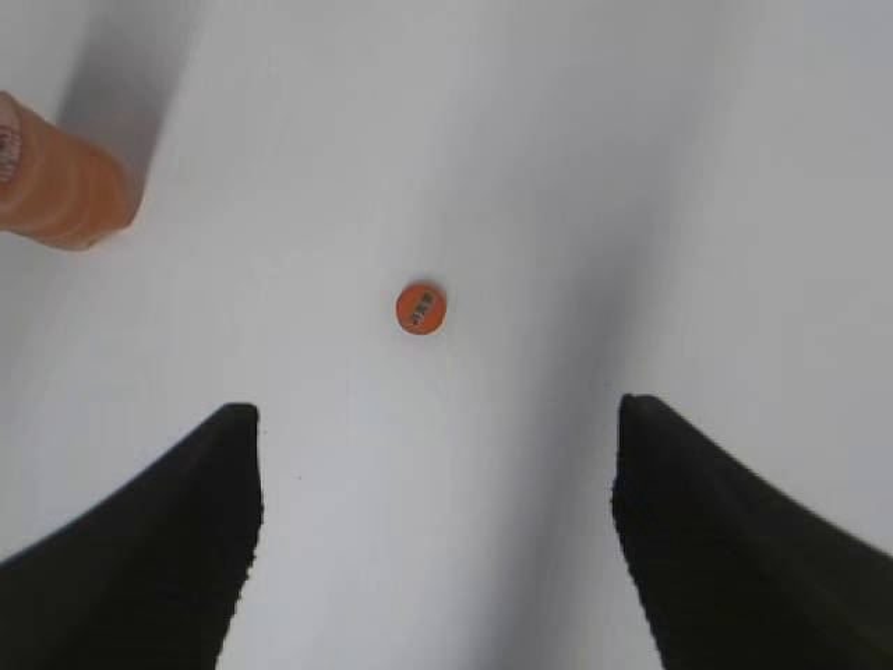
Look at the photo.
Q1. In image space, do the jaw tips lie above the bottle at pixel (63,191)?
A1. no

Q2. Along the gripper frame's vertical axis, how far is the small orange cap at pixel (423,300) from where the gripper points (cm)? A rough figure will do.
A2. down by 8

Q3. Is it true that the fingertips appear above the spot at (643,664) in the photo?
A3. yes

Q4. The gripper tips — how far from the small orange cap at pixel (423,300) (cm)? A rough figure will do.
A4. 26

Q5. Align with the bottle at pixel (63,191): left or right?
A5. left

